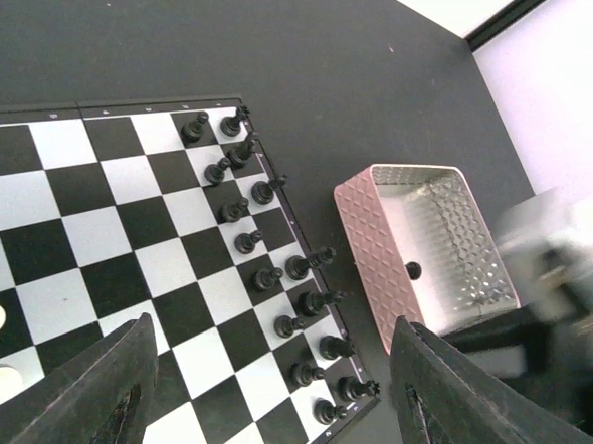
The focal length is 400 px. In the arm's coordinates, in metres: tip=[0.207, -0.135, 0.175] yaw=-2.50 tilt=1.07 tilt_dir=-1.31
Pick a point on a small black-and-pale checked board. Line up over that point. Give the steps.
Small black-and-pale checked board: pixel (88, 207)
Where the gripper would land: (113, 383)
Gap right in the image ≈ -0.034 m
Gap up in the image ≈ 0.097 m
Image right, in the arm's axes = (cos(yaw), sin(yaw)) = (cos(-2.50), sin(-2.50)) = (-0.801, -0.598)
Image up, in the arm's axes = (-sin(yaw), cos(yaw)) = (0.598, -0.801)
Move = gap right · image right + gap up · image up = -0.034 · (-0.801, -0.598) + 0.097 · (0.598, -0.801) = (0.085, -0.057) m
Goal = tip + move = (0.207, -0.135) + (0.085, -0.057) = (0.292, -0.192) m
Distance to move = √(0.085² + (-0.057)²) = 0.102 m
Lined up already (within 0.02 m)? 0.102 ≥ 0.02, so no
